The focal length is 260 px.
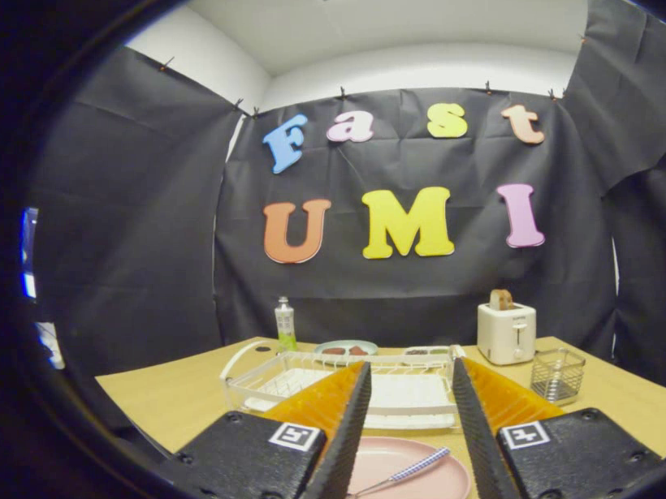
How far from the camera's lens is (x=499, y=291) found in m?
0.601

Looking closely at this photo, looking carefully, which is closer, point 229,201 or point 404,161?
point 404,161

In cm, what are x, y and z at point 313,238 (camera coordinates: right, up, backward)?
(-8.0, 4.9, -108.0)

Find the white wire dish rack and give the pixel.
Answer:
(407, 393)

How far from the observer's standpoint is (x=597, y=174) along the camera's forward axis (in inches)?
25.54

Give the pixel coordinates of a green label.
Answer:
(284, 325)

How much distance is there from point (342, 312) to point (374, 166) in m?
0.703

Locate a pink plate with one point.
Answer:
(407, 487)

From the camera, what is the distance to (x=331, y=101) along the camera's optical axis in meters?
1.230

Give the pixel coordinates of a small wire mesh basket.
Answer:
[558,375]

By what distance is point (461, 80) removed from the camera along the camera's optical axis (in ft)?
3.512

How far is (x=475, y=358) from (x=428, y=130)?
1.094m

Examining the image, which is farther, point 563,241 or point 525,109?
point 525,109

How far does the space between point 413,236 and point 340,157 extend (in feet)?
1.751

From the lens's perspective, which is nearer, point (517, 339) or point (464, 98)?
point (517, 339)

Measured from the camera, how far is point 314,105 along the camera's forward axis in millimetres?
1255

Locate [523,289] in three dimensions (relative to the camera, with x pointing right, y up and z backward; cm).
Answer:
(69.3, -17.2, -77.1)

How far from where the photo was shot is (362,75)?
137.6 cm

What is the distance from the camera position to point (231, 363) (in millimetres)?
430

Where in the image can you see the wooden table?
[171, 397]

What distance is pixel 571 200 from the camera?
74.0 cm

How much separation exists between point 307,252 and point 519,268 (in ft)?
2.763

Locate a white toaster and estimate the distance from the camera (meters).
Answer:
[506, 332], 0.491 meters
